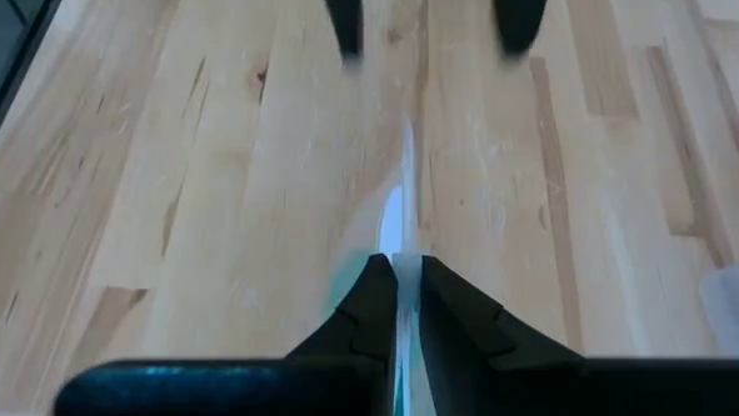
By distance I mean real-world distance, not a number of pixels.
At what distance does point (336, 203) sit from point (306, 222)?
0.025 m

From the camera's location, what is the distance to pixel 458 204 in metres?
0.288

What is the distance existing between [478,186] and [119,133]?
0.265 meters

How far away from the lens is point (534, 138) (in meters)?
0.314

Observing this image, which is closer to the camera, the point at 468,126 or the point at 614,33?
the point at 468,126

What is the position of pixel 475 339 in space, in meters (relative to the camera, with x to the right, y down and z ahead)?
(0.017, 0.021, 0.064)

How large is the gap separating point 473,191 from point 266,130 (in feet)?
0.520

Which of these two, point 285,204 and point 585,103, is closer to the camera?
point 285,204

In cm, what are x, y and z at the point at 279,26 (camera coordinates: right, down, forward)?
(-7.7, -15.4, 34.3)

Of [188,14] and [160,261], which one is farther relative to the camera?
[188,14]

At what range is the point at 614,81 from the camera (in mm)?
341

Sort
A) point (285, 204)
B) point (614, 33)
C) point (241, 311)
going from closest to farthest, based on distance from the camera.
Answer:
point (241, 311)
point (285, 204)
point (614, 33)

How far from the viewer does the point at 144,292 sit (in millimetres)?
251

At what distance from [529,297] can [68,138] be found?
1.122 feet

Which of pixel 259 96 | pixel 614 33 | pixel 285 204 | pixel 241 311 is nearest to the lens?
pixel 241 311

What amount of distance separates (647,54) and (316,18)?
0.956 ft

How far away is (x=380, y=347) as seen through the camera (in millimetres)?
61

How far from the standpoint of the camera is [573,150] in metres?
0.311

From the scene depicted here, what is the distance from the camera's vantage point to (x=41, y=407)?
22.1 cm

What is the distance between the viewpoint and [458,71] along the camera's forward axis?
335 millimetres

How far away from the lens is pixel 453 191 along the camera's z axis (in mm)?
292

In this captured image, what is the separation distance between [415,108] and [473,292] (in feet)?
0.838

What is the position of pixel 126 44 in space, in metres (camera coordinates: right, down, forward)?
(-0.198, -0.133, 0.327)
